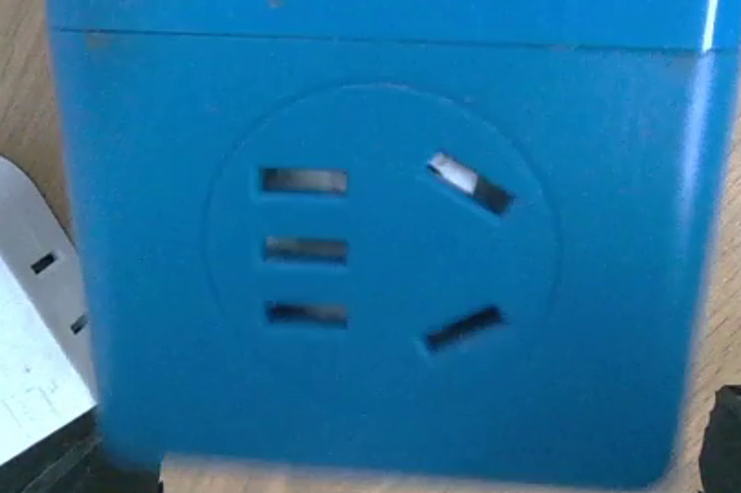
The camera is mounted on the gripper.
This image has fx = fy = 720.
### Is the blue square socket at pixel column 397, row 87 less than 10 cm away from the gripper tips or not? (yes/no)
yes

